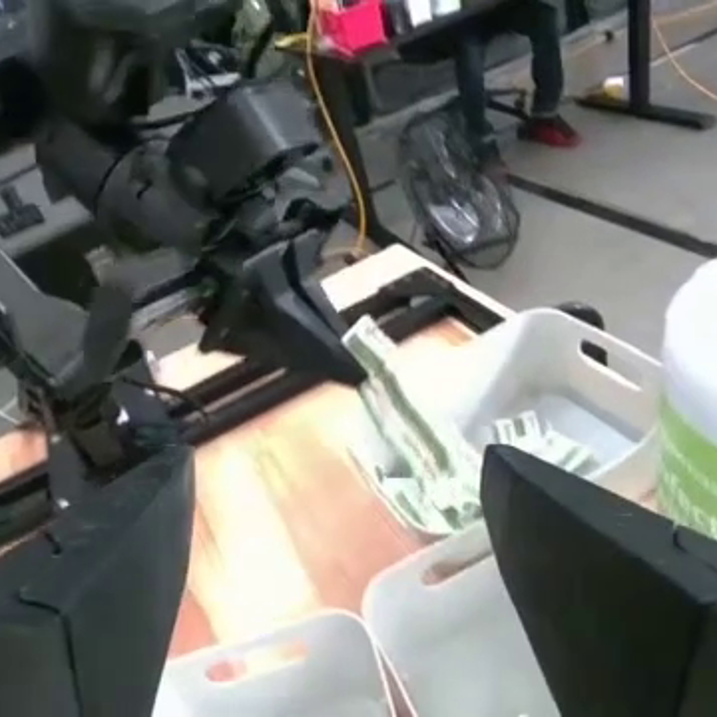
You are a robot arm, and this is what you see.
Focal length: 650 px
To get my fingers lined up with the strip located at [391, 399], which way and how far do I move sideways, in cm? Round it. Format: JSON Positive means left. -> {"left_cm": -4}
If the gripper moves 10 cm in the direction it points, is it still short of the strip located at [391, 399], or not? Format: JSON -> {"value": true}
